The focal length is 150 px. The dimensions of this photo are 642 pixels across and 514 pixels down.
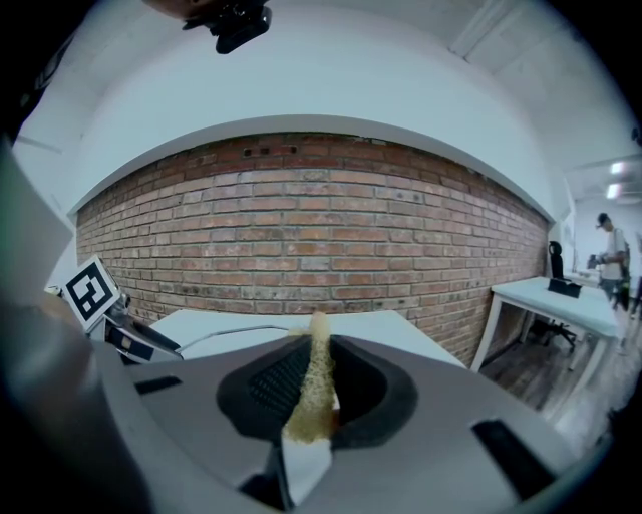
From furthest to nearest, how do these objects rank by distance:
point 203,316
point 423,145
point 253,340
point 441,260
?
point 441,260 → point 423,145 → point 203,316 → point 253,340

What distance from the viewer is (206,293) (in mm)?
550

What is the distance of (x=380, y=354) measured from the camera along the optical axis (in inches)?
2.87

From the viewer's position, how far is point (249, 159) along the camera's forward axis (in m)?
0.518

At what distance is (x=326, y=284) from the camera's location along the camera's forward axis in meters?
0.585

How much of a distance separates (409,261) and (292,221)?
516 millimetres

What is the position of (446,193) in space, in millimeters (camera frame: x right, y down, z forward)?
(613, -325, 591)

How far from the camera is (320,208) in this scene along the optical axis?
0.559 metres

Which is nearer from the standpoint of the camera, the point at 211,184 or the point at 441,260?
the point at 211,184

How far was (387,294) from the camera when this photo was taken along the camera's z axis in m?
0.608

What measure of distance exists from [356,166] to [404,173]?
0.224 m

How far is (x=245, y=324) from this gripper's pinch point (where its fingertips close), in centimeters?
40.1

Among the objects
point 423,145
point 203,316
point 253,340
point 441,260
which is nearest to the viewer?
point 253,340

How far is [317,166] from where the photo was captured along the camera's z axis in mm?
542

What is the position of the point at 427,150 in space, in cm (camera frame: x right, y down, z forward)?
(47.3, -49.1, 51.4)

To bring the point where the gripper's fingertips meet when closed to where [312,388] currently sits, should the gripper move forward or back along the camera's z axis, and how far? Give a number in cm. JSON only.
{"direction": "back", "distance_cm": 2.0}

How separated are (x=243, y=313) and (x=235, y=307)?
4.2 centimetres

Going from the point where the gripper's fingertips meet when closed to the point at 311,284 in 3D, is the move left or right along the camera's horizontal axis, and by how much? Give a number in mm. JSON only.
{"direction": "left", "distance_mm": 37}

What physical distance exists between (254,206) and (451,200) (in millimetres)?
918

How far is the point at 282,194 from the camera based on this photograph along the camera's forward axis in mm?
543

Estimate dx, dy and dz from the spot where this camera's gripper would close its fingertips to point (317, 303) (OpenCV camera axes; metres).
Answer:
(-0.014, 0.125, 0.482)

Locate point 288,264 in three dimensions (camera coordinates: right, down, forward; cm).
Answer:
(-13.1, 2.1, 56.7)

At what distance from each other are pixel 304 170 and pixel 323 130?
17.4 centimetres

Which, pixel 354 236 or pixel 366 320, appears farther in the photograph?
pixel 354 236

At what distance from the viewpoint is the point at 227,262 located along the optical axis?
0.548m

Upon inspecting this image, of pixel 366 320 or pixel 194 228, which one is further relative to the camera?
pixel 194 228

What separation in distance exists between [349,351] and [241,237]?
1.926ft
